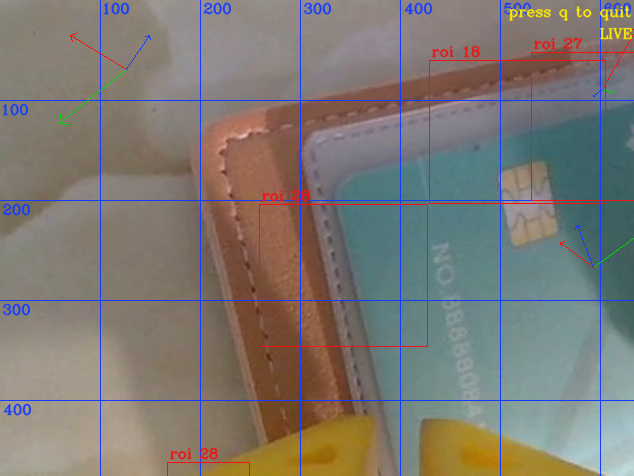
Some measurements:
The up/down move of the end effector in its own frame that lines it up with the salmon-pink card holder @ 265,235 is two centimetres up.
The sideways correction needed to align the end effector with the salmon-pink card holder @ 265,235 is two centimetres to the left.
